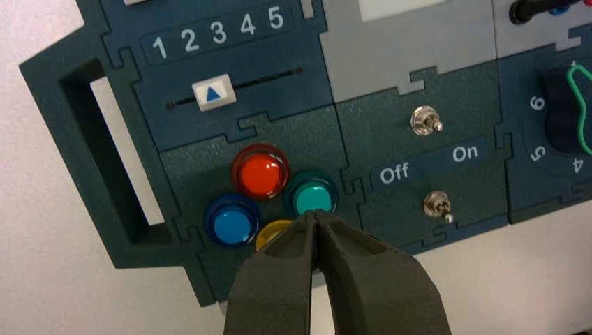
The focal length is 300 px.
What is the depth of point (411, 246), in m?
0.196
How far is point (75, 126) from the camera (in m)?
0.153
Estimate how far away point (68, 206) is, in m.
0.246
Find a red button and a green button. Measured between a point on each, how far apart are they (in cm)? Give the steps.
Red button: pixel (260, 174), depth: about 16.2 cm
Green button: pixel (313, 197), depth: about 17.0 cm
Difference across the image: about 3.1 cm
Depth difference = 17.0 - 16.2 = 0.8 cm
Straight-line distance = sqrt(difference across the image^2 + depth difference^2) = sqrt(3.1^2 + 0.8^2) = 3.2 cm
